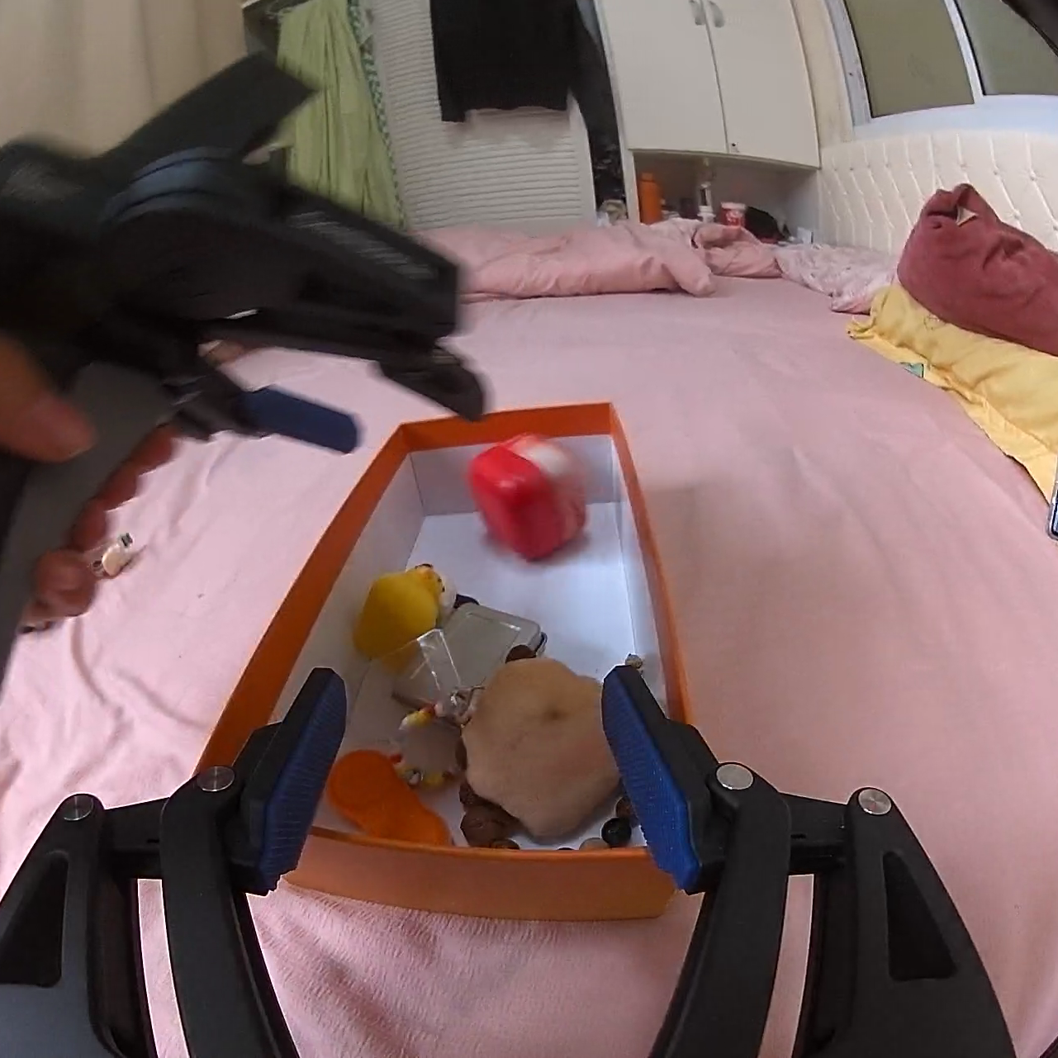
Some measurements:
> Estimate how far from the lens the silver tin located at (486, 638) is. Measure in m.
Looks like 0.203 metres.
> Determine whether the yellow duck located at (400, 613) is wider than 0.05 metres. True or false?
false
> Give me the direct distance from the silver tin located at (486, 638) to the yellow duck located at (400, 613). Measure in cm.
Around 3.6 centimetres.
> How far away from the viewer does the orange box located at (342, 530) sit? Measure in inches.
I'd say 8.7 inches.
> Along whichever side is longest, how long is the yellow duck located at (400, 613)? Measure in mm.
49 millimetres or so.
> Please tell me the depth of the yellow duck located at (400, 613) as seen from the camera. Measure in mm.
202 millimetres.
